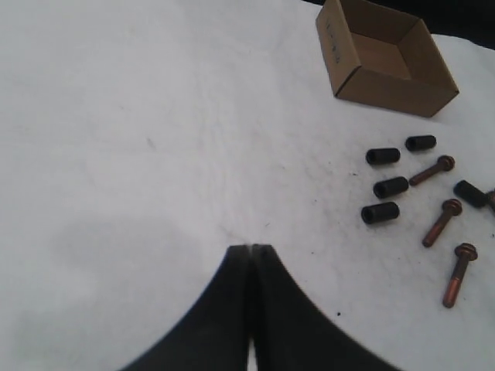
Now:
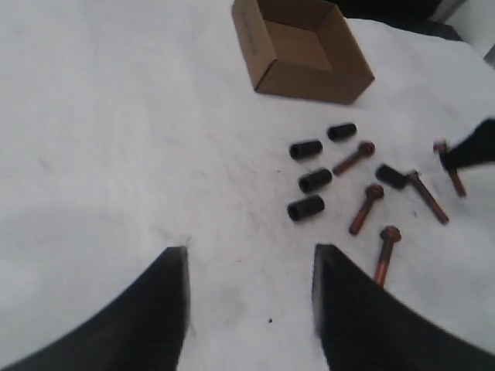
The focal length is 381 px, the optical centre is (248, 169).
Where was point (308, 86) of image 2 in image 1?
[389, 95]
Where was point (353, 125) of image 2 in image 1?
[433, 138]
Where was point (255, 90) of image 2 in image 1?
[335, 96]
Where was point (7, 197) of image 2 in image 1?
[117, 168]
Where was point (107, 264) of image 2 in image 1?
[196, 238]
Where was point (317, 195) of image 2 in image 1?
[393, 203]
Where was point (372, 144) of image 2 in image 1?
[452, 159]
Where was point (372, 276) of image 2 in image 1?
[443, 290]
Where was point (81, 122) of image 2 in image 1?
[180, 111]
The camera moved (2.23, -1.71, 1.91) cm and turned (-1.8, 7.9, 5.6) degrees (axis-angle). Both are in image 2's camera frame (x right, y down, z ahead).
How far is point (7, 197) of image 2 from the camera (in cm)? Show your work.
Same point in image 1: (117, 168)
Lens distortion: small
Without the rotation = (117, 168) rotated by (1.8, -7.9, -5.6) degrees = (55, 172)
Parallax in x = 55 - 7 = 48 px
Pixels from centre = 55 - 248 = -193 px
Depth = (focal length * move right - pixels from centre * move ahead) / parallax = (381 * 2.23 - (-193) * 1.91) / 48 = (849.63 - (-368.63)) / 48 = 1218.26 / 48 = 25.4 cm
